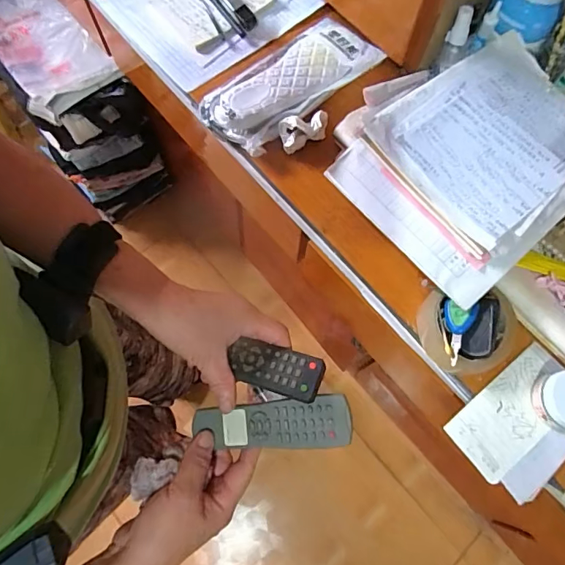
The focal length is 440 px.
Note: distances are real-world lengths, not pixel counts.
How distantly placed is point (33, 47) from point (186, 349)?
1045 millimetres

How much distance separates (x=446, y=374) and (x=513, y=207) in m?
0.19

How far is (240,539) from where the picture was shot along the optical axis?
1140 mm

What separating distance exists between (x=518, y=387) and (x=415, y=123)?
0.997ft

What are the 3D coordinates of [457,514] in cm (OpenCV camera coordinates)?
(45.2, 59.9, 113.3)

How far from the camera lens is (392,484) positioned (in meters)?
1.15

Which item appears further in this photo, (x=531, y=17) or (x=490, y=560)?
(x=490, y=560)

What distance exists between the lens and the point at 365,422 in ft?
3.92

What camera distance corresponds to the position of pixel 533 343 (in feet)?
1.57

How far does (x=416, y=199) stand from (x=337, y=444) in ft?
0.85

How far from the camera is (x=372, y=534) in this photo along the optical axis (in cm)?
109.6

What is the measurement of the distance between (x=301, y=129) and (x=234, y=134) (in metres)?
0.08

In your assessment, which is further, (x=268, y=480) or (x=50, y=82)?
(x=268, y=480)

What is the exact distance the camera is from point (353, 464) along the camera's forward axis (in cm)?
117.5

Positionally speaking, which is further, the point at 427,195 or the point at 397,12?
the point at 397,12

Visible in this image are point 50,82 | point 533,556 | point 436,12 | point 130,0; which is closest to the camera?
point 436,12

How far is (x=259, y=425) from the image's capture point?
0.39 metres

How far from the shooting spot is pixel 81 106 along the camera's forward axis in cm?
101.0

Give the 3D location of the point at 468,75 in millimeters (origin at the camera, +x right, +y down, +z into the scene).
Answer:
(220, -245, 508)

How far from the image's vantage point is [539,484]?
1.408 ft

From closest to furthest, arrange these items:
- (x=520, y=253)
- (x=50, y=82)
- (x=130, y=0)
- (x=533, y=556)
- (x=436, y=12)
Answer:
1. (x=520, y=253)
2. (x=436, y=12)
3. (x=130, y=0)
4. (x=50, y=82)
5. (x=533, y=556)

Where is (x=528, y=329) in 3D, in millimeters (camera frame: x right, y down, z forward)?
(279, 53, 489)

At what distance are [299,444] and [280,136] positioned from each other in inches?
14.66
